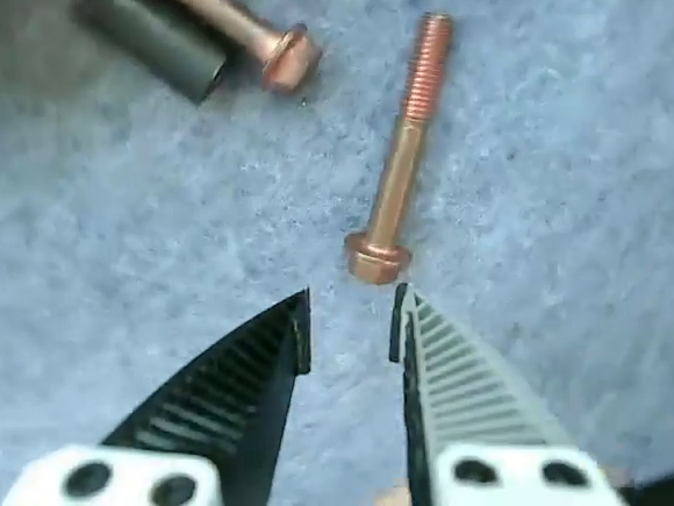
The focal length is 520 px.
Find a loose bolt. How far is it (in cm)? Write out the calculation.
Position in the image: (398, 170)
Opposite edges: (370, 282), (423, 16)
Size in the image = √((423 - 370)² + (282 - 16)²) = 271 px
True size ≈ 7.4 cm
Distance = focal length × true size / size in the image = 520 × 7.4 / 271 = 14.2 cm
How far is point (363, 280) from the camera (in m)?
0.155
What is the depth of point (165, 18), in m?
0.127
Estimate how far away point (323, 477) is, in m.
0.194
